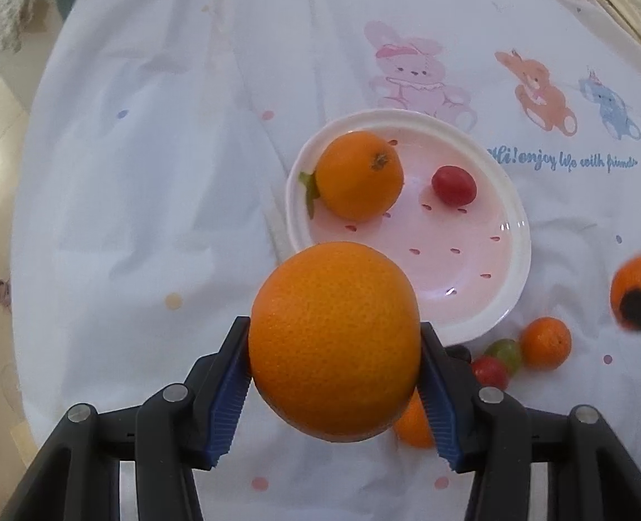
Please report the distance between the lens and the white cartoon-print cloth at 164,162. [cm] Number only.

23.5

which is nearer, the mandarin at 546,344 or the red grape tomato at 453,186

mandarin

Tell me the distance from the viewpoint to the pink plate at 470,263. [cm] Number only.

25.9

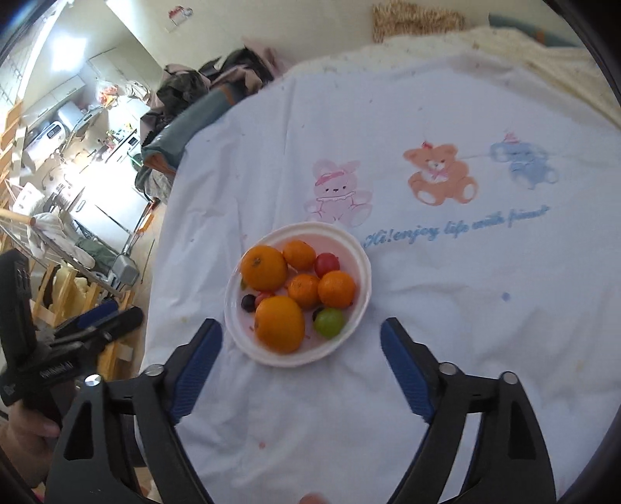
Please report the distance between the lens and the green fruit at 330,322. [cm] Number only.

24.1

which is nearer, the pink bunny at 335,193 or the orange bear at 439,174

orange bear

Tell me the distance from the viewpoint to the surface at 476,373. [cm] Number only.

16.3

